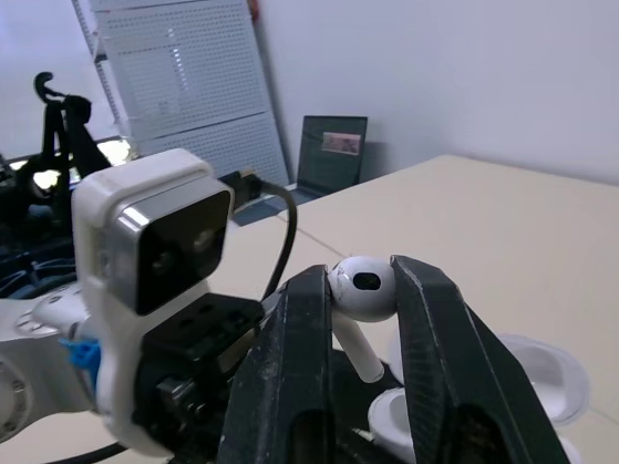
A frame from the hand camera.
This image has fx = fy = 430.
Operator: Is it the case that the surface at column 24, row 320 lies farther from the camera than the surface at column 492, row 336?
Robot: yep
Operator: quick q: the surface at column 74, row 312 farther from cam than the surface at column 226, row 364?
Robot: yep
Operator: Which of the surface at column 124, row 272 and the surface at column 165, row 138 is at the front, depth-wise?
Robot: surface at column 124, row 272
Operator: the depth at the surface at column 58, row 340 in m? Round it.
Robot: 0.20
